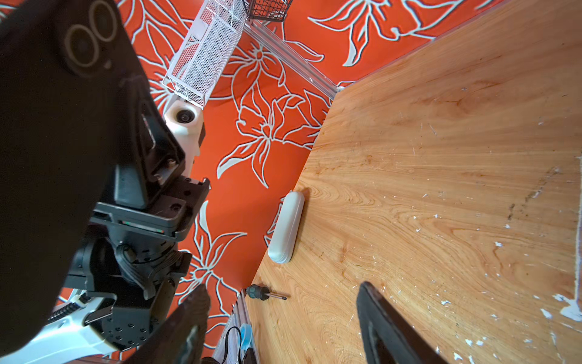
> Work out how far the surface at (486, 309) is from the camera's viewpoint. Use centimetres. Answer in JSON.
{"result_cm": 19}
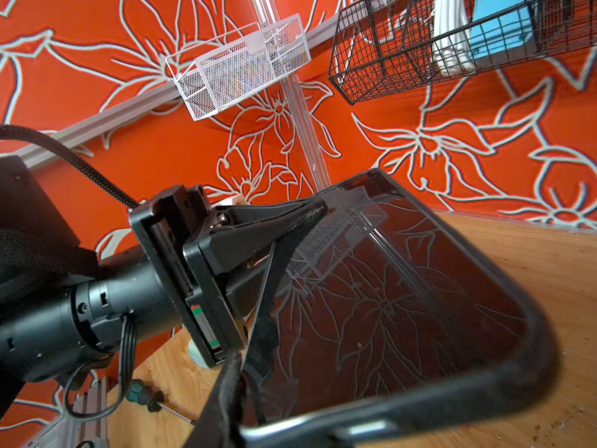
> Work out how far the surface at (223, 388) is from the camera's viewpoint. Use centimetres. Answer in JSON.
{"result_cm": 7}
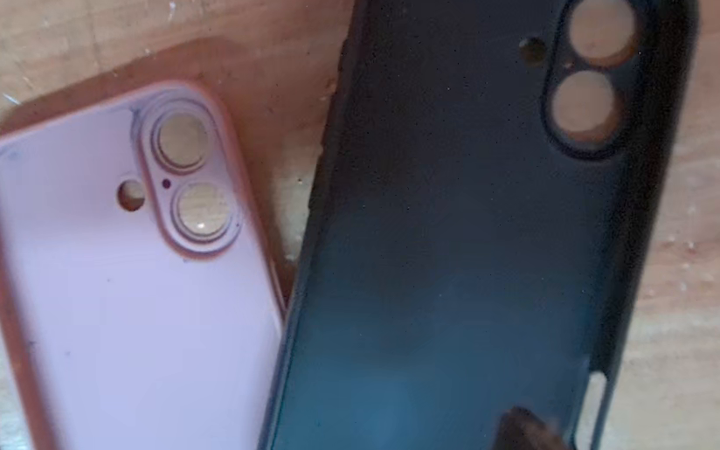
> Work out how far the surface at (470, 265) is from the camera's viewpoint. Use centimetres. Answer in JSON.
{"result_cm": 15}
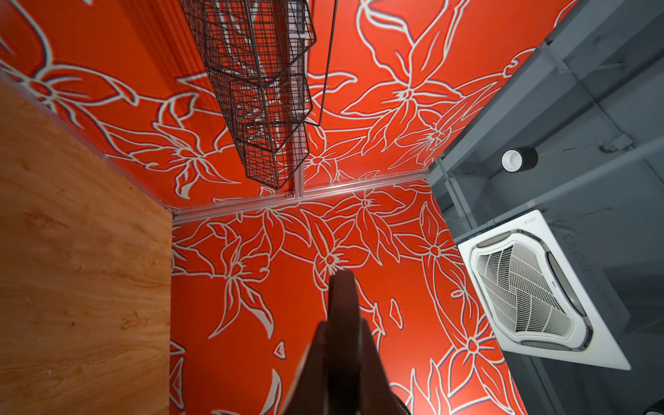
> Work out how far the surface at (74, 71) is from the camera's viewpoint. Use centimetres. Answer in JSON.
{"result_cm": 34}
